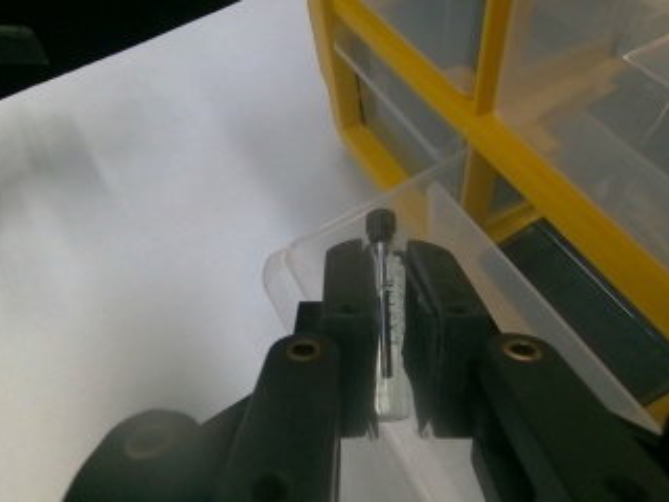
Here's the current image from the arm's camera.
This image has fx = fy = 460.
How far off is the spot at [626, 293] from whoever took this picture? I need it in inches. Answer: It's 5.3 in away.
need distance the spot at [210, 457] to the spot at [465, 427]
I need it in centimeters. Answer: The distance is about 4.1 cm.
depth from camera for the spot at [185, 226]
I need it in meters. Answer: Roughly 0.321 m.
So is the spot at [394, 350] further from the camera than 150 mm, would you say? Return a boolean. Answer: False
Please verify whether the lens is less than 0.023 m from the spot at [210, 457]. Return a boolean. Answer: False
